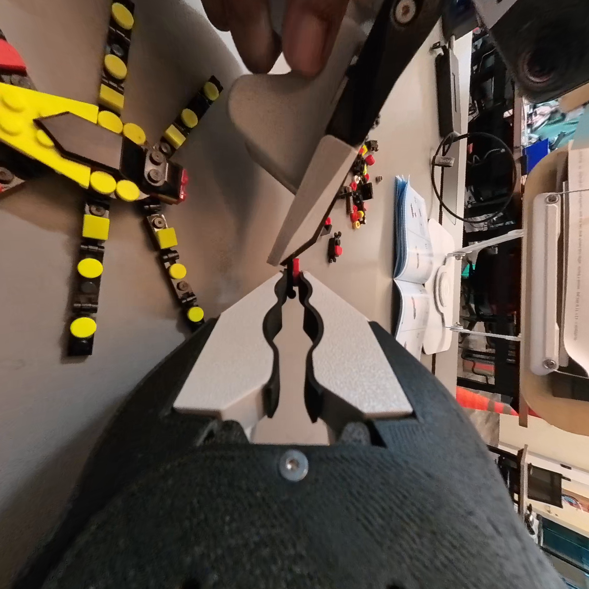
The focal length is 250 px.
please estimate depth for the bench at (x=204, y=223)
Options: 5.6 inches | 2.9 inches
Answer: 5.6 inches
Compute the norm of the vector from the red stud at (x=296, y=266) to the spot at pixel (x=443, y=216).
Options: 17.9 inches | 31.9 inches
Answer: 17.9 inches
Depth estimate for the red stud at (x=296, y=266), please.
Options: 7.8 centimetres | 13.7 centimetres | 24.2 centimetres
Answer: 13.7 centimetres
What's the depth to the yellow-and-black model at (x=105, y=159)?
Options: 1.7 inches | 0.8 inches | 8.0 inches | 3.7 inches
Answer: 3.7 inches
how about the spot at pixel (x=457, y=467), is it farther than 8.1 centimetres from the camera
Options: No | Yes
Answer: No
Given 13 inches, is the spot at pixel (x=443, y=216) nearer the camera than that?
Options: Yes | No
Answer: No
